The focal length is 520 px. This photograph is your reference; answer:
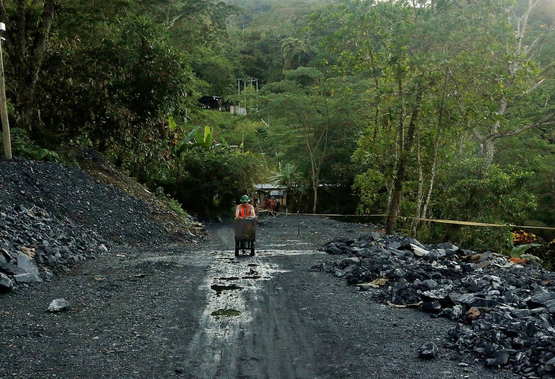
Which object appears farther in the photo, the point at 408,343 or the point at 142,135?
the point at 142,135

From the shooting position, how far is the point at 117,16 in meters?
21.8

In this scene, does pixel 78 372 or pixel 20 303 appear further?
pixel 20 303

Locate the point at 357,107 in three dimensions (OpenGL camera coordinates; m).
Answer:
(5.00, 5.14, -32.85)

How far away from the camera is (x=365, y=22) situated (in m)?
13.9

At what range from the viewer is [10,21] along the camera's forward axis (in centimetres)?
1872

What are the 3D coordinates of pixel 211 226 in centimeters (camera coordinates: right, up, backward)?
(-362, -205, -2856)

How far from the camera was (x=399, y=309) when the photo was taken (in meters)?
7.92

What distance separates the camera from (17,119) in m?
18.6

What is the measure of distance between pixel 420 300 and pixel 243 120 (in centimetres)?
5383

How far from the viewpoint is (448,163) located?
1793cm

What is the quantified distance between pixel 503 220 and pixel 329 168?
1905 cm

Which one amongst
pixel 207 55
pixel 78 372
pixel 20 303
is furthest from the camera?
pixel 207 55

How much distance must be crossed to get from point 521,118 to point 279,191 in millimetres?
26165

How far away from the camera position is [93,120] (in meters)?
20.6

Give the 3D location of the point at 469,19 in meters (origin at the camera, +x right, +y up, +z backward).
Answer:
(4.88, 4.33, -13.39)

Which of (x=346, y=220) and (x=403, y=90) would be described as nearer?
(x=403, y=90)

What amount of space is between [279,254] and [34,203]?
22.1 ft

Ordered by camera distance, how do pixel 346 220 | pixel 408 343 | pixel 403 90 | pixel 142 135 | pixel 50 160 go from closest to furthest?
pixel 408 343
pixel 403 90
pixel 50 160
pixel 142 135
pixel 346 220

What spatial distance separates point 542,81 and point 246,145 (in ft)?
114

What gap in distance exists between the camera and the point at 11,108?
1999cm

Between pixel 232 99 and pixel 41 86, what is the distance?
18.9m

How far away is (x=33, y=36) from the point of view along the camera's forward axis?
20.2 m
